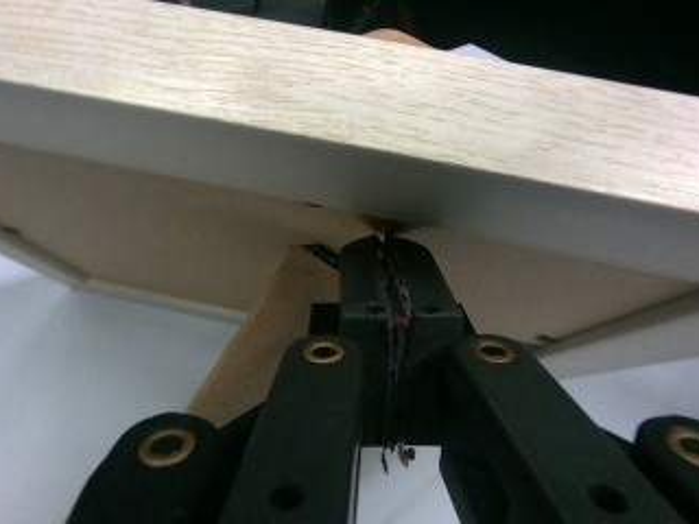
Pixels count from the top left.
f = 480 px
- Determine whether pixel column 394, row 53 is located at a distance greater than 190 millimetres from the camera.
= no
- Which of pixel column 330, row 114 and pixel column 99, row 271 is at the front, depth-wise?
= pixel column 330, row 114
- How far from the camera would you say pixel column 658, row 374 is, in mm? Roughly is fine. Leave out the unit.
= 266
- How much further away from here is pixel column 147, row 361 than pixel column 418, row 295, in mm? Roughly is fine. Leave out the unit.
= 153
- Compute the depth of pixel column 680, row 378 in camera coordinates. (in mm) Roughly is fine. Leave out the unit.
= 266
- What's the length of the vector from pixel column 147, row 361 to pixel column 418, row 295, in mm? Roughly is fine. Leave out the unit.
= 197
